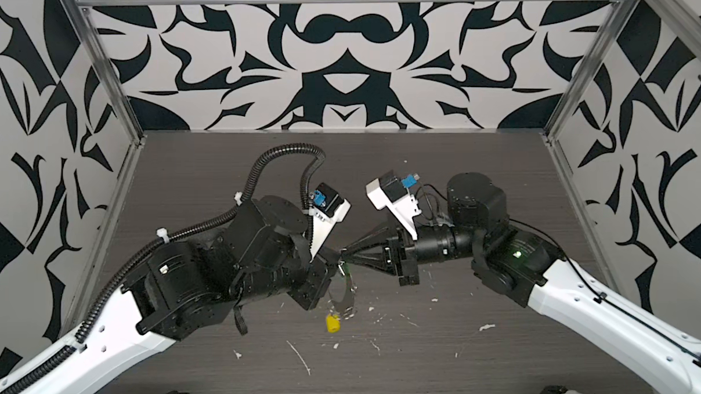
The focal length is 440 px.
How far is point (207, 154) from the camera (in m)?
1.255
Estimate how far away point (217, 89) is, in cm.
116.7
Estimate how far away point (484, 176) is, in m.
0.560
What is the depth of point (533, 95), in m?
1.192
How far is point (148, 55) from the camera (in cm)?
109.3
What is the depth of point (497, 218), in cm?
54.5
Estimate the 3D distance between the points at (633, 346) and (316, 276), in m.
0.340
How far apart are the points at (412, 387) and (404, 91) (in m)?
0.720
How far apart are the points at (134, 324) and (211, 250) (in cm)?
9.9
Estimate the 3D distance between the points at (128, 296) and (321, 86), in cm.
84.5
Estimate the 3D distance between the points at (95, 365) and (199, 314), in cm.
9.4
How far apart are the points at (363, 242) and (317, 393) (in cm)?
36.5
